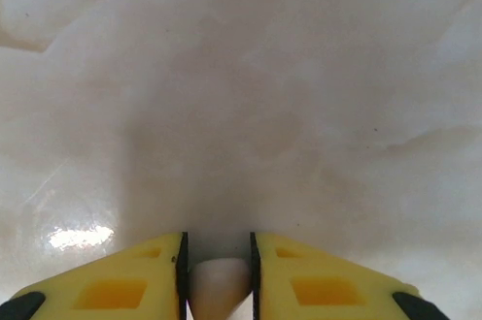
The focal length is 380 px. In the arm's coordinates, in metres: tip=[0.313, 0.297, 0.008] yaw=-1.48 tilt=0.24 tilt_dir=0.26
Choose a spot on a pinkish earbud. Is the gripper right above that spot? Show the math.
Pinkish earbud: at (218, 288)
Where the gripper would land: (220, 251)
Gap right in the picture: about 0.000 m
Gap up in the picture: about -0.005 m
Picture right, in the arm's axes = (cos(yaw), sin(yaw)) = (cos(-1.48), sin(-1.48)) = (0.091, -0.996)
Picture up, in the arm's axes = (-sin(yaw), cos(yaw)) = (0.996, 0.091)
Move = gap right * picture right + gap up * picture up = 0.000 * (0.091, -0.996) + (-0.005) * (0.996, 0.091) = (-0.005, 0.000) m
Target = tip + move = (0.313, 0.297) + (-0.005, 0.000) = (0.308, 0.297) m
Length of the move = sqrt((-0.005)^2 + 0.000^2) = 0.005 m
Lined up (within 0.02 m)? 0.005 < 0.02, so yes
